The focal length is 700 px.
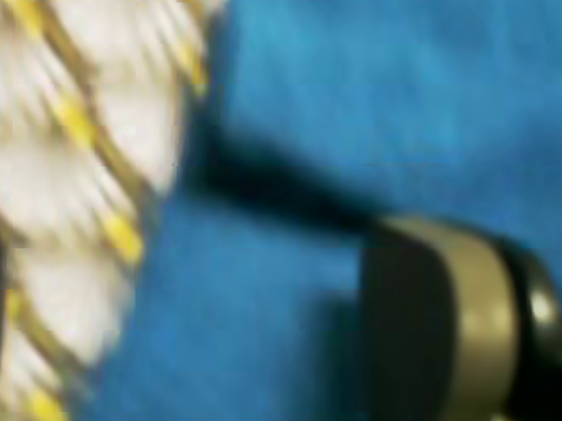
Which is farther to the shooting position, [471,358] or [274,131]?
[274,131]

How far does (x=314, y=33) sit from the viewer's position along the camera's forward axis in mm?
158

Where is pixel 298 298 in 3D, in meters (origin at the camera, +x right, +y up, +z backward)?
(0.003, -0.019, -0.148)

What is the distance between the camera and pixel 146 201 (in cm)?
14.7

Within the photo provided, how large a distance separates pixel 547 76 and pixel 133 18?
9.0cm

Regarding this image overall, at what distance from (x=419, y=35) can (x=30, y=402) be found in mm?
114

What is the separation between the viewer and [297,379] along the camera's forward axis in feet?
0.47

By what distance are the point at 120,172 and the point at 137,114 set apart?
0.043 feet

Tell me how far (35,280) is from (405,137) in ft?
0.28

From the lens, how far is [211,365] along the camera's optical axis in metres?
0.14

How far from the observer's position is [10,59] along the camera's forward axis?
0.485 ft

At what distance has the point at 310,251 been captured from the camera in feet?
0.49

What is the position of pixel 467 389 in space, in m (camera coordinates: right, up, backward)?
(0.022, -0.021, -0.084)

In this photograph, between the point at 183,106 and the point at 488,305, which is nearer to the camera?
the point at 488,305

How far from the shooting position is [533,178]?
158 millimetres

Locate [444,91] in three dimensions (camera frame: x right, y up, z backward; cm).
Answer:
(3.4, 2.5, -16.0)

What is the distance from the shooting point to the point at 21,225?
0.463ft

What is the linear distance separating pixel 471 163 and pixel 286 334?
0.176 ft

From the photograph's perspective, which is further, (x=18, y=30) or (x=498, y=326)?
(x=18, y=30)

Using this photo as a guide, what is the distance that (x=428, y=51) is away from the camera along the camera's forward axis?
0.529 ft

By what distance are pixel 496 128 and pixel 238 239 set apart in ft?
0.20
